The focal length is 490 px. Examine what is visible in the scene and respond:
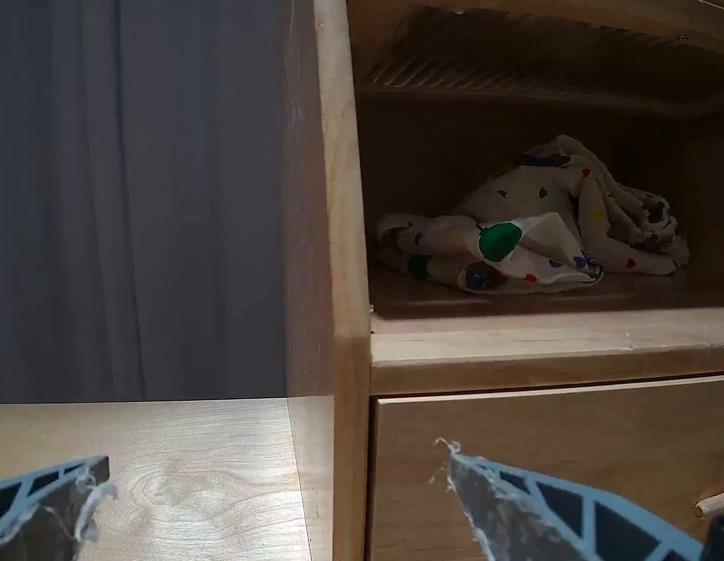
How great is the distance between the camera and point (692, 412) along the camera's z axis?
214 millimetres

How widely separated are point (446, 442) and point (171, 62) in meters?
1.032

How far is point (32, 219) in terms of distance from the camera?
3.088 ft

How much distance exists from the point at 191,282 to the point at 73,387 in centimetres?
38.3

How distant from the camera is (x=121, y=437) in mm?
442

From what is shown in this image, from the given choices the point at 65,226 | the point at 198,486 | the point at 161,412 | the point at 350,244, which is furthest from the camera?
the point at 65,226

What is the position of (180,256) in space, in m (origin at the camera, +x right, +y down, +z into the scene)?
(-0.395, -0.059, 1.029)

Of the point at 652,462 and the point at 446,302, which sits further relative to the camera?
the point at 446,302

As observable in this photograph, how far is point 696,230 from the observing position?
473 millimetres

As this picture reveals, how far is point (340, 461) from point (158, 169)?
37.95 inches

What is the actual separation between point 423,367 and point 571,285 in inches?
6.94

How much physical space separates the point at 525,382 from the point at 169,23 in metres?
1.064

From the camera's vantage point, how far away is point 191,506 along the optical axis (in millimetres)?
344

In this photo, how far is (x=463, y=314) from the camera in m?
0.259

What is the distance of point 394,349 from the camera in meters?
0.199

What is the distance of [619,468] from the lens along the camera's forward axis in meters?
0.211

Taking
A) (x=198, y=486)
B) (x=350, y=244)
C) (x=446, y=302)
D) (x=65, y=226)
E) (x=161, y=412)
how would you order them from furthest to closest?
1. (x=65, y=226)
2. (x=161, y=412)
3. (x=198, y=486)
4. (x=446, y=302)
5. (x=350, y=244)

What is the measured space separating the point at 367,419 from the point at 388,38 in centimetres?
21.0

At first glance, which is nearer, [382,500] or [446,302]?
[382,500]

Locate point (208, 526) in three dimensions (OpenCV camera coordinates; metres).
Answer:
(-0.110, 0.179, 0.322)

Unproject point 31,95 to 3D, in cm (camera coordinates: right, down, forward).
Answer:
(-68.2, -40.4, 90.6)

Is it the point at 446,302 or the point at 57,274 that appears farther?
the point at 57,274

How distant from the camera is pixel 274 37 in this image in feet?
3.321
